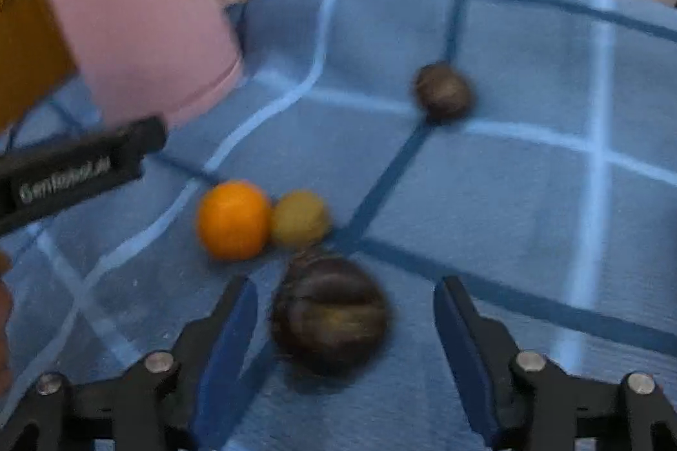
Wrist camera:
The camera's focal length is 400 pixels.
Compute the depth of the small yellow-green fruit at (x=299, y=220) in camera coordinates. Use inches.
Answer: 6.5 inches
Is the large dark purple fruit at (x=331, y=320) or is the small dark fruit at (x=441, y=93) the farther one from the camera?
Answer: the small dark fruit
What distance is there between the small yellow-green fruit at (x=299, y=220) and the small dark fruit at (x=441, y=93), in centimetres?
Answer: 11.3 centimetres
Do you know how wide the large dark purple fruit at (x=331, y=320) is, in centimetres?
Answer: 4.0 centimetres
